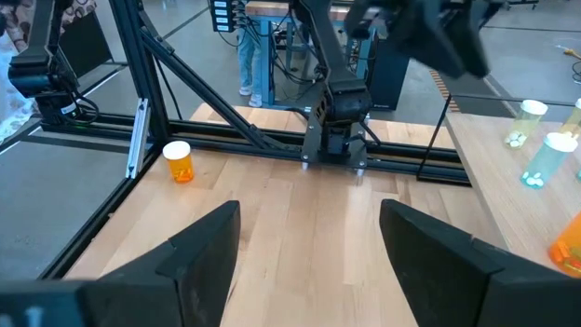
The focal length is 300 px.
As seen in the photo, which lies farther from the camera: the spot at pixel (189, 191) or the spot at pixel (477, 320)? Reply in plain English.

Depth comparison of the spot at pixel (189, 191) and the spot at pixel (477, 320): the farther is the spot at pixel (189, 191).

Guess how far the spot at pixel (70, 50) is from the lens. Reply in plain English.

The spot at pixel (70, 50) is at a depth of 2500 millimetres.

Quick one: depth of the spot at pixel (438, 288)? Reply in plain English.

The camera sees the spot at pixel (438, 288) at a depth of 77 millimetres.

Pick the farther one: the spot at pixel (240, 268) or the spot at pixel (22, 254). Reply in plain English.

For the spot at pixel (240, 268) versus the spot at pixel (22, 254), the deeper object is the spot at pixel (22, 254).

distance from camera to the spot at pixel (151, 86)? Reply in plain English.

The spot at pixel (151, 86) sits 549 millimetres from the camera.

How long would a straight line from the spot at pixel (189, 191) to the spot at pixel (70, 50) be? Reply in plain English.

A straight line from the spot at pixel (189, 191) to the spot at pixel (70, 50) would be 2790 millimetres long.

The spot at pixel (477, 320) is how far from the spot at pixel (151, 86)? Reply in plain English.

The straight-line distance between the spot at pixel (151, 86) and the spot at pixel (477, 320) is 596 millimetres.

